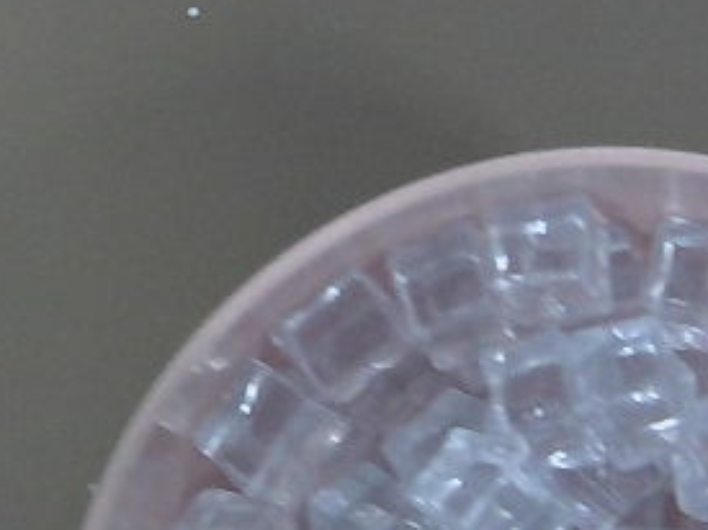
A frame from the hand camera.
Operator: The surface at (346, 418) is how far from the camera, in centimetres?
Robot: 26.5 cm
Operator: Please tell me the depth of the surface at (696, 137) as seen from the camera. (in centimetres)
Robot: 32.1 cm
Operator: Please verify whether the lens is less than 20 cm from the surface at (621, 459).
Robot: No
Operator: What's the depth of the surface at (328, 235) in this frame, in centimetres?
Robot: 23.4 cm
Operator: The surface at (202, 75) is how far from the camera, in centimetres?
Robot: 31.5 cm
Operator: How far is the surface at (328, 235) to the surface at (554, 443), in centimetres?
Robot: 7.0 cm
